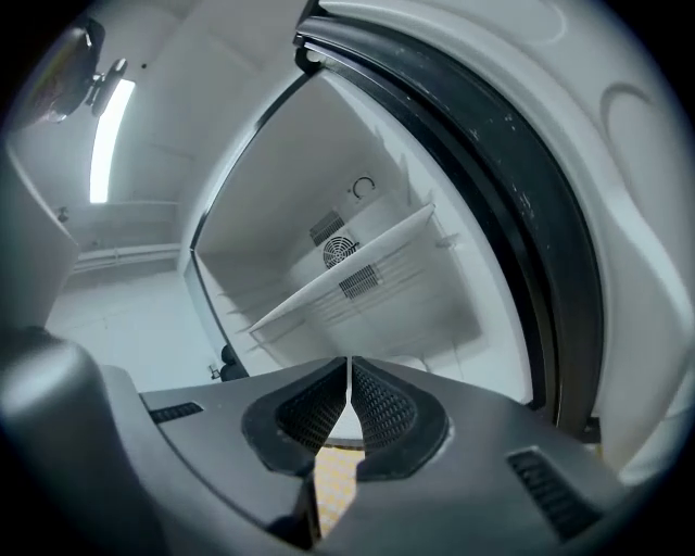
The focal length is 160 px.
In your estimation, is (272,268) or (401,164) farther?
(272,268)

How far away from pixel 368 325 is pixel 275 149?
0.37m

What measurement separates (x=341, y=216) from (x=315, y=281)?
20.9cm

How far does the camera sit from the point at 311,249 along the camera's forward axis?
0.39 metres

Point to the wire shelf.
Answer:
(349, 278)

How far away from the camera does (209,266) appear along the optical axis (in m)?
0.27

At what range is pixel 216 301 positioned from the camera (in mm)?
260

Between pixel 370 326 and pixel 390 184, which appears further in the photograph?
pixel 370 326

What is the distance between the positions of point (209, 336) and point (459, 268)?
9.165 feet

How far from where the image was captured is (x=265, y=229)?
0.33m

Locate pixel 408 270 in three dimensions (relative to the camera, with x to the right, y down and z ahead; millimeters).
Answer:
(119, -16, 315)

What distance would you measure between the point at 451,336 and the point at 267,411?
31.8cm

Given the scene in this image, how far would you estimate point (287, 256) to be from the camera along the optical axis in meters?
0.42

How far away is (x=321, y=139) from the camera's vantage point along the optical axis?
0.20 meters

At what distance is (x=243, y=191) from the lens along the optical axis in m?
0.22

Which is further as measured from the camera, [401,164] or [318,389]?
[401,164]

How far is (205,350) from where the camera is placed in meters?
1.80

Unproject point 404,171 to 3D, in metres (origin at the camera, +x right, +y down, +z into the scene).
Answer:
(0.055, -0.106, 0.140)
